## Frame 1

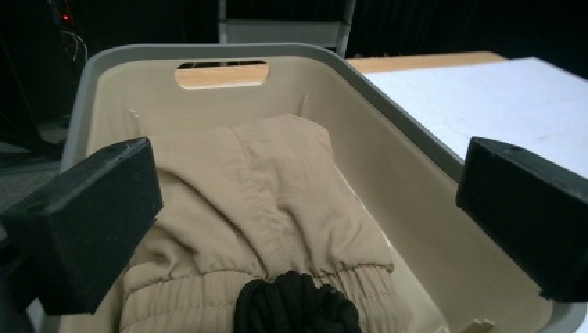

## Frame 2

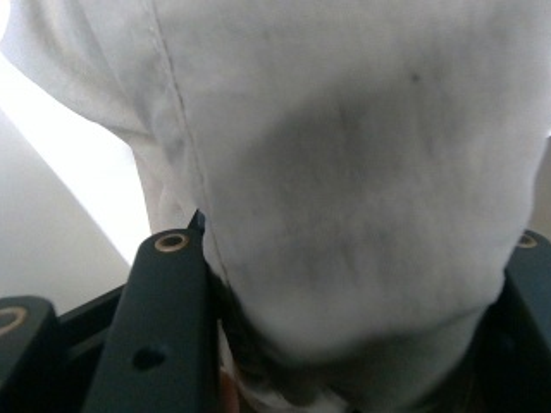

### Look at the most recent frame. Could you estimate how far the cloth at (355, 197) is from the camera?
6.0 centimetres.

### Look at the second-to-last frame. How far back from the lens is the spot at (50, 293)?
5.5 centimetres.

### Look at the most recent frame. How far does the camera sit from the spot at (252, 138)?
6.2 centimetres.

